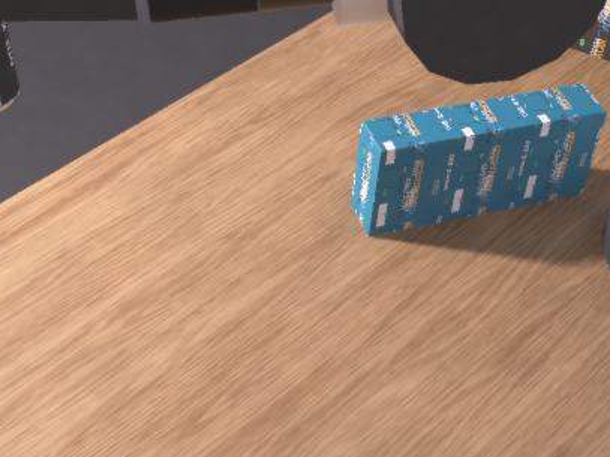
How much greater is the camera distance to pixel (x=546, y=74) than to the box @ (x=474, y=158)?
18.9 cm

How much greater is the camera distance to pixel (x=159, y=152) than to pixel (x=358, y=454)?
20.1 cm

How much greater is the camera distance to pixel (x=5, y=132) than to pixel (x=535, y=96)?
98.8 cm

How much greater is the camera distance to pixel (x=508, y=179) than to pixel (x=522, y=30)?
33.4 cm

